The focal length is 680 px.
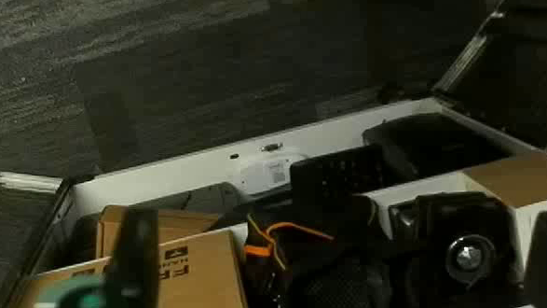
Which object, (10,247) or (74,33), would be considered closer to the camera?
(10,247)

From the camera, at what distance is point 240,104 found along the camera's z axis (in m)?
1.615

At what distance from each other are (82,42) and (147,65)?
0.156 m

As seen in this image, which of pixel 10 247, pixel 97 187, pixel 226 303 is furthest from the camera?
pixel 97 187

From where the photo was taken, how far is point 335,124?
1.499 meters

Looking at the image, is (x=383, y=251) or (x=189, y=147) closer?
(x=383, y=251)

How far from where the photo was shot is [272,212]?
103.2 cm

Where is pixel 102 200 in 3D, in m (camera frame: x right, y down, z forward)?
(-0.381, 0.102, 1.487)

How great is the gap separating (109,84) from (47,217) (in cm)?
43.9

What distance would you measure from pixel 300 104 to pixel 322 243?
0.749 m

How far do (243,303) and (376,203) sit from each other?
34.4cm

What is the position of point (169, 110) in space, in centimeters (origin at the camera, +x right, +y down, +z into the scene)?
(-24.7, -10.1, 159.9)

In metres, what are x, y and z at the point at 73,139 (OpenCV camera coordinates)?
(-0.474, -0.034, 1.589)

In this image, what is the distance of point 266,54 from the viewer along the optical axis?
63.04 inches

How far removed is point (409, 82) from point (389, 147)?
0.387 m

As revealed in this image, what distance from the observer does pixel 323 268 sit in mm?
864

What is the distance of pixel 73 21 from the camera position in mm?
1537

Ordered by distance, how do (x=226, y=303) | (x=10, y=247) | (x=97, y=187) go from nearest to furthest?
(x=226, y=303)
(x=10, y=247)
(x=97, y=187)

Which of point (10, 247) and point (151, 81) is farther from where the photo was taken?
point (151, 81)

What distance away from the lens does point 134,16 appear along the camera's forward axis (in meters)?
1.550

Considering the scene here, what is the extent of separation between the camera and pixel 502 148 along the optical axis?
1.208 m

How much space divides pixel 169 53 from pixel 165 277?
2.477 ft

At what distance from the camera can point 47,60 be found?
154.8 centimetres
